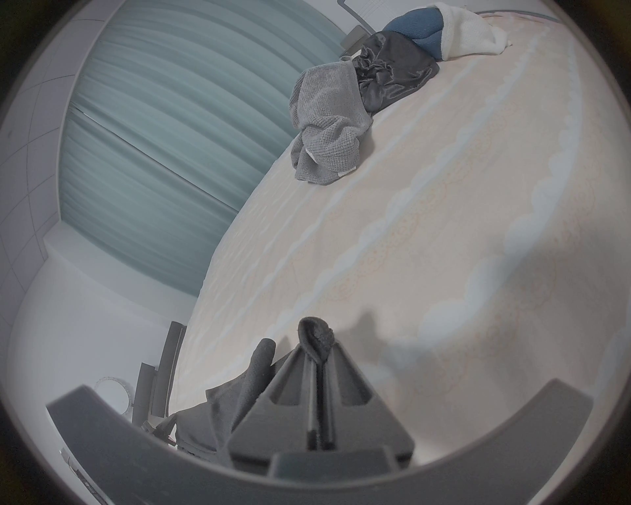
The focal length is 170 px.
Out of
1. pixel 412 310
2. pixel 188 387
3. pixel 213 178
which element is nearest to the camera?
pixel 412 310

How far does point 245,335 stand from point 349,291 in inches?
6.55

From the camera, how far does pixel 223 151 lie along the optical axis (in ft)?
3.634

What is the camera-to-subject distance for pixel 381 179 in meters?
0.142

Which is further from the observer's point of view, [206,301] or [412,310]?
[206,301]

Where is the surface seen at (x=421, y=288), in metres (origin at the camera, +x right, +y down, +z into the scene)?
(0.056, 0.019, 0.079)

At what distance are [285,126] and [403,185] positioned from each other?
1.345 metres

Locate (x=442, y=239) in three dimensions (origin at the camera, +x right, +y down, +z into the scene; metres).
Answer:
(0.071, -0.007, 0.081)

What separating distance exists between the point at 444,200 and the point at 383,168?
0.078 metres

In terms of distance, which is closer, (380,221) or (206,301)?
(380,221)

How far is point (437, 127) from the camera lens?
0.112m

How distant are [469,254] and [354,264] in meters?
0.075

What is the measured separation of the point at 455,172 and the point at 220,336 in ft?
1.270

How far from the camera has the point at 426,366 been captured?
60mm

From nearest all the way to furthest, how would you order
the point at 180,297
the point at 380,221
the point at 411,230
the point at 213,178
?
the point at 411,230
the point at 380,221
the point at 213,178
the point at 180,297

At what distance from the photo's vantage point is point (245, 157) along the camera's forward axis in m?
1.178

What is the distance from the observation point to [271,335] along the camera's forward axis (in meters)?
0.158

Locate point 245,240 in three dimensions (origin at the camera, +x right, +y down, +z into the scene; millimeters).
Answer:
(-193, -33, 452)

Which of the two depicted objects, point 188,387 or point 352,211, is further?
point 188,387

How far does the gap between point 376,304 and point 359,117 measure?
252 mm

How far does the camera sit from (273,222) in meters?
0.321

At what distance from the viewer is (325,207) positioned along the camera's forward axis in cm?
19.3

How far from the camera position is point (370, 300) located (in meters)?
0.099
